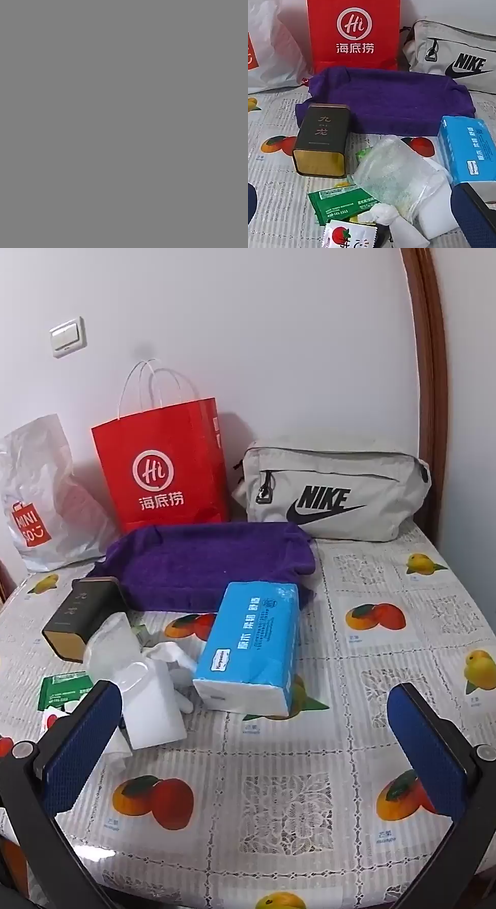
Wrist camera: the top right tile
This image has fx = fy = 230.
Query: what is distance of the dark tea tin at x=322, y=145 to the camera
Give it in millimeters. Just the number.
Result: 338
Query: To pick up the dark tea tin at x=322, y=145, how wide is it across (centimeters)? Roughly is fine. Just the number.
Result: 8
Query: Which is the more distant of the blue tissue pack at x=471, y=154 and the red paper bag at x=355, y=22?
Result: red paper bag
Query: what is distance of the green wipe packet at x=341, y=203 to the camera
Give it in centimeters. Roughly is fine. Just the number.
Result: 29
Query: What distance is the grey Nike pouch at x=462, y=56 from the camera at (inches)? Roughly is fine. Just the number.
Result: 22
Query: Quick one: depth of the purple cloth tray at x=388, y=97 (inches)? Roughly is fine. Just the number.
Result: 22
